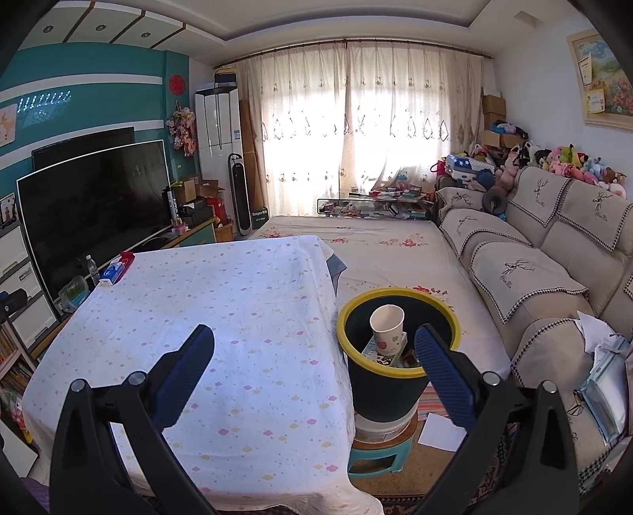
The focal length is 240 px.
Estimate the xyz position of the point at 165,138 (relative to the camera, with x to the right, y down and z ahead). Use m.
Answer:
(-1.560, -1.267, 1.983)

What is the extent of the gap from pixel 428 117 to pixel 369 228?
5.072ft

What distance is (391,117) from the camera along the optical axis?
2337 millimetres

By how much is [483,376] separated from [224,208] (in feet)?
9.062

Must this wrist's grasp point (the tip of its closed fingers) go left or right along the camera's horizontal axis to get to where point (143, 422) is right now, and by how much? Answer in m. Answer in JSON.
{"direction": "left", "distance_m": 0.048}

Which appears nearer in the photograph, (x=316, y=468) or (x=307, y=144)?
(x=316, y=468)

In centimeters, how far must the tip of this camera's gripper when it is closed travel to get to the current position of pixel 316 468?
16.9

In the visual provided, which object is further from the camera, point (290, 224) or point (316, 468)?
point (290, 224)

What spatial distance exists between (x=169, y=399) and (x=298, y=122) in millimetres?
3040

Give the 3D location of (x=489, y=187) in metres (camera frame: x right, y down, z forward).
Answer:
(1.612, -0.658, 1.734)

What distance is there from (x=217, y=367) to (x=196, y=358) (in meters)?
0.243

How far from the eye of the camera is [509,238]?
1.224 meters

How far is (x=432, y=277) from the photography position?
55.09 inches

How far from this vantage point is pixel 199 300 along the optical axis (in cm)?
43.1

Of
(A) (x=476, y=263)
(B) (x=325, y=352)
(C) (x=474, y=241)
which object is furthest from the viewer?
(C) (x=474, y=241)

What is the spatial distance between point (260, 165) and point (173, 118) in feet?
4.202

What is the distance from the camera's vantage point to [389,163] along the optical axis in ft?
8.559

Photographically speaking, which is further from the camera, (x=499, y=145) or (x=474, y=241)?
(x=499, y=145)

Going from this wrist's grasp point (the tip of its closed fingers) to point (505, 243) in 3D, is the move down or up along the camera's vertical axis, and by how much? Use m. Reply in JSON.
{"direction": "up", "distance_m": 0.128}

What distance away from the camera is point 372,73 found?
6.948 feet

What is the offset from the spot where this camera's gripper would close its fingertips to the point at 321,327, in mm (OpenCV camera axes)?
(10, 67, 230)

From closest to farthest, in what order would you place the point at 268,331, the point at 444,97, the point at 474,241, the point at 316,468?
the point at 316,468, the point at 268,331, the point at 474,241, the point at 444,97

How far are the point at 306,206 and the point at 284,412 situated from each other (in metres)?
2.904

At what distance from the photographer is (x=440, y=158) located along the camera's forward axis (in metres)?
2.403

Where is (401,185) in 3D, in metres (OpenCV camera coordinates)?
(1.025, -0.864, 2.618)

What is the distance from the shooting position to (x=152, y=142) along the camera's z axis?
162.2cm

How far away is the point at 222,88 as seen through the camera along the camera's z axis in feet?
6.886
